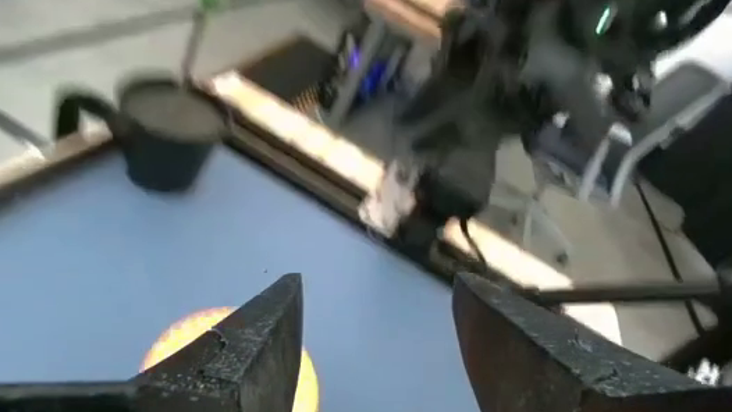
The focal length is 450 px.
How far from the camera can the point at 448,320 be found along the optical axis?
57.8cm

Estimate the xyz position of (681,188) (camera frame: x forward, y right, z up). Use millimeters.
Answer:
(3952, 2658, 145)

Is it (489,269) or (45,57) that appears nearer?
(489,269)

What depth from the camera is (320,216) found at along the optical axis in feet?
2.041

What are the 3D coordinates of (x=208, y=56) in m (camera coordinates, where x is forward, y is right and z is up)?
(2.511, -0.896, 0.847)

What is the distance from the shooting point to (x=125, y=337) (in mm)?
369

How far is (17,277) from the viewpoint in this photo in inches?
14.21

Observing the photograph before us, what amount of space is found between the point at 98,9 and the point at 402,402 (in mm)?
2851

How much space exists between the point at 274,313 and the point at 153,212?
0.463 meters

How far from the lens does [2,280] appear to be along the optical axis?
353 mm

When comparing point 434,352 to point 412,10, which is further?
point 412,10

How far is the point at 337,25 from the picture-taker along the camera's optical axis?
3962 millimetres

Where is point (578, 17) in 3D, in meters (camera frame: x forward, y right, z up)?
(0.305, 0.139, 0.124)

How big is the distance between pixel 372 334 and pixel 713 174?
4216 millimetres

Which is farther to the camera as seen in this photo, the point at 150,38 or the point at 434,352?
the point at 150,38

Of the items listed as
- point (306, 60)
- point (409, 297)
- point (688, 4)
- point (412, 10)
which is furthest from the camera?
point (306, 60)

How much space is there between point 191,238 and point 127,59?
2.152 meters

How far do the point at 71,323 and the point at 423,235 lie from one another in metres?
0.402

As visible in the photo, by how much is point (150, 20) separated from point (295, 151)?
2.537 m

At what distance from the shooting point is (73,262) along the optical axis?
0.397 metres

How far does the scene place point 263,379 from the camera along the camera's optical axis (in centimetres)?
6.8

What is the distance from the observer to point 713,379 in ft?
1.831

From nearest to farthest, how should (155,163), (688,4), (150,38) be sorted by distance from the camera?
1. (688,4)
2. (155,163)
3. (150,38)
